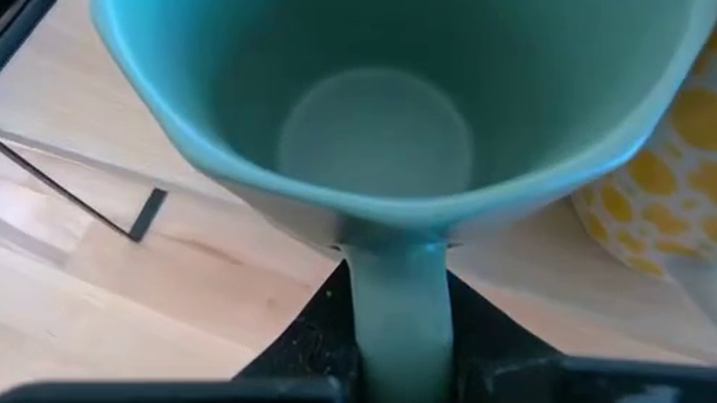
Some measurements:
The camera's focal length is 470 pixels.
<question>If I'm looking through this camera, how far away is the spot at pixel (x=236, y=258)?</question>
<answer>In camera coordinates, the spot at pixel (x=236, y=258) has a depth of 31.7 centimetres.</answer>
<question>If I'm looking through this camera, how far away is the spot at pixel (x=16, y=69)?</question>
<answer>In camera coordinates, the spot at pixel (x=16, y=69) has a depth of 20.3 centimetres.</answer>
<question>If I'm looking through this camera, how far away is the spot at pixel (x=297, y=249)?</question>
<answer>In camera coordinates, the spot at pixel (x=297, y=249) has a depth of 31.6 centimetres.</answer>
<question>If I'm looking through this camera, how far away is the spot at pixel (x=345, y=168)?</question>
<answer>In camera coordinates, the spot at pixel (x=345, y=168) has a depth of 14.1 centimetres.</answer>
